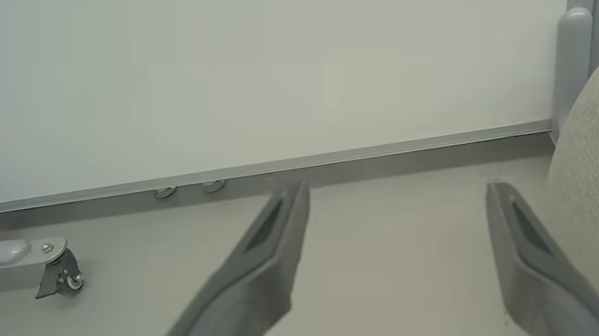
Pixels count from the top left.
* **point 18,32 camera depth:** 0.597 m
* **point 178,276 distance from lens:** 0.671 m
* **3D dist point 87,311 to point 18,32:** 0.376 m
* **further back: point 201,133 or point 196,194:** Point 196,194
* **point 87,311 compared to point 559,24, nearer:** Point 559,24
